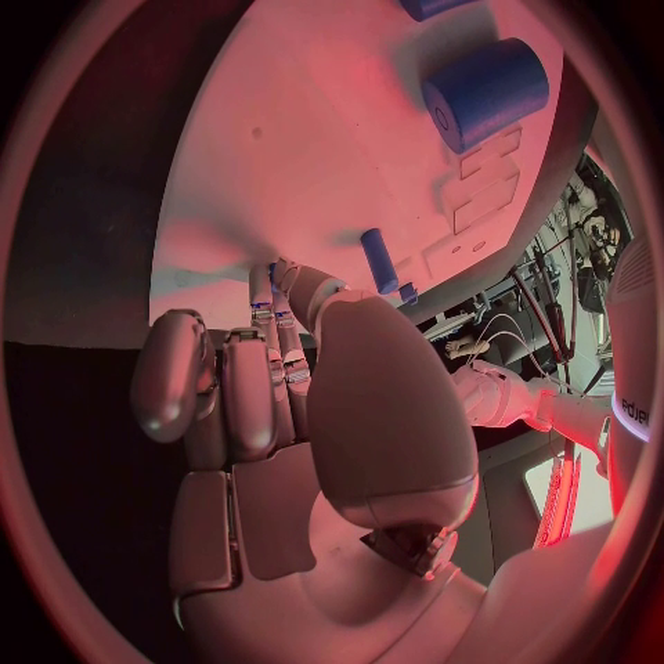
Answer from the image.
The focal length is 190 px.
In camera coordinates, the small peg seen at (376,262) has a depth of 12.1 cm.
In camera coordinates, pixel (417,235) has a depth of 16.2 cm.
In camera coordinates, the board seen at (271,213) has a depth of 9.6 cm.
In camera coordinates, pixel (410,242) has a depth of 17.0 cm.
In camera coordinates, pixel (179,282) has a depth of 11.1 cm.
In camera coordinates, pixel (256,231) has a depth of 10.3 cm.
